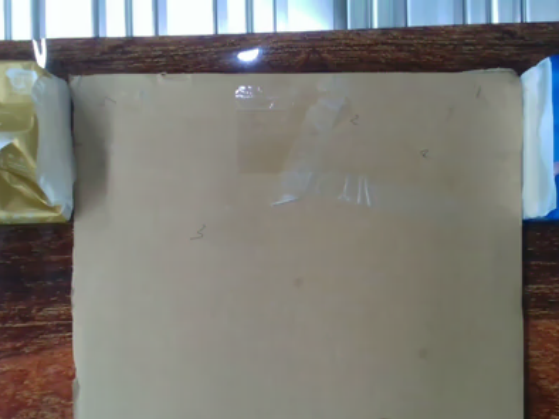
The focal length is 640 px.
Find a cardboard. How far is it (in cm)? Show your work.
Position in the image: (301, 318)
Opposite edges: (74, 262), (519, 262)
Span in the image = 519 − 74 = 445 px
True span ≈ 28.7 cm
Depth = focal length × true span / span in the image = 640 × 28.7 / 445 = 41.3 cm
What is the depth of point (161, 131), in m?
0.41
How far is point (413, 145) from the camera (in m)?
0.41
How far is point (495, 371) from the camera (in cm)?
41.5
